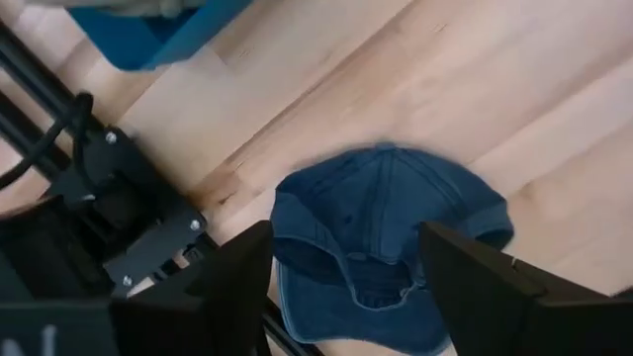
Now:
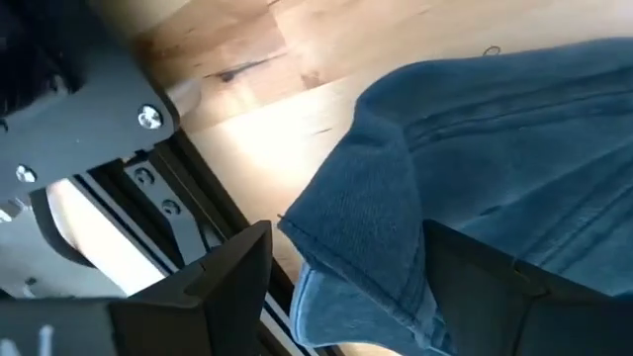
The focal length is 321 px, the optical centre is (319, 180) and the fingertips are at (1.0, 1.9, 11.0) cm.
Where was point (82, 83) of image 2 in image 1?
[165, 219]
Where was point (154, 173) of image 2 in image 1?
[197, 253]
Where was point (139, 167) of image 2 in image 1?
[191, 251]
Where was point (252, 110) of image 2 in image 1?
[235, 212]
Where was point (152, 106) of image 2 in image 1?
[196, 219]
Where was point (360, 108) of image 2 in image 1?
[277, 192]
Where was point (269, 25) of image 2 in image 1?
[235, 176]
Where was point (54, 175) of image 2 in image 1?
[143, 275]
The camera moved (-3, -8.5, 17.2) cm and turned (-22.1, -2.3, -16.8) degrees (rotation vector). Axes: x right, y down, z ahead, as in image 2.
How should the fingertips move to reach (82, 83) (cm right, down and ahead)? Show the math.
In image 1: (165, 219)
Lens distortion: small
Without the rotation = (165, 219) rotated by (22.1, 2.3, 16.8) degrees = (186, 48)
Disparity in x = 186 − 82 = 104 px
Pixels from centre = 186 − 319 = -133 px
Depth = (focal length × move right − pixels from centre × move ahead) / disparity = (321 × (-3) − (-133) × 17.2) / 104 = (-963 − (-2287.6)) / 104 = 1324.6 / 104 = 12.7 cm
Right of the camera ≈ -9.5 cm
Down from the camera ≈ -3.9 cm
From the fingertips = (right, down, depth) − fingertips = (-9.5, -3.9, 12.7) − (1.0, 1.9, 11.0) = (-10.5, -5.8, 1.7) cm
Between the fingers? no
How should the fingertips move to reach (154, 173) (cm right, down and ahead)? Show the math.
In image 1: (197, 253)
Lens distortion: small
Without the rotation = (197, 253) rotated by (22.1, 2.3, 16.8) degrees = (213, 93)
Disparity in y = 93 − 173 = -80 px
Pixels from centre = 93 − 180 = -87 px
Depth = (focal length × move down − pixels from centre × move ahead) / disparity = (321 × (-8.5) − (-87) × 17.2) / (-80) = (-2728.5 − (-1496.4)) / (-80) = -1232.1 / (-80) = 15.4 cm
Right of the camera = (x − centre x) × depth / focal length = (154 − 319) × 15.4 / 321 = -7.9 cm
Down from the camera = (y − centre y) × depth / focal length = (173 − 180) × 15.4 / 321 = -0.3 cm
From the fingertips = (right, down, depth) − fingertips = (-7.9, -0.3, 15.4) − (1.0, 1.9, 11.0) = (-8.9, -2.2, 4.4) cm
Between the fingers? no
